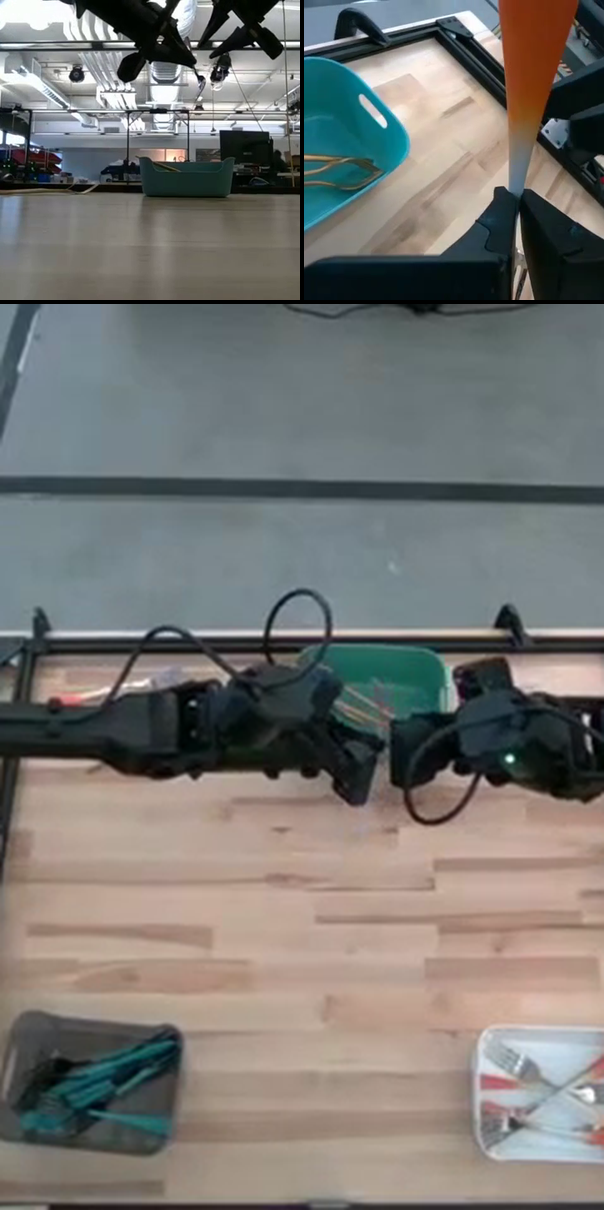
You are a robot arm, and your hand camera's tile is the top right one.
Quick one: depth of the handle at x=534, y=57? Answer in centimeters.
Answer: 6.5 centimeters
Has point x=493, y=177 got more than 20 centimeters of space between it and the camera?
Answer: Yep
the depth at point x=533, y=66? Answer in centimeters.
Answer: 6.7 centimeters
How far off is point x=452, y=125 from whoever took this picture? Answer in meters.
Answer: 0.443 meters
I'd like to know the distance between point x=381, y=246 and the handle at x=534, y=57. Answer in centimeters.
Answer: 28.8 centimeters
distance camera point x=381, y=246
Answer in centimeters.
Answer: 30.4 centimeters
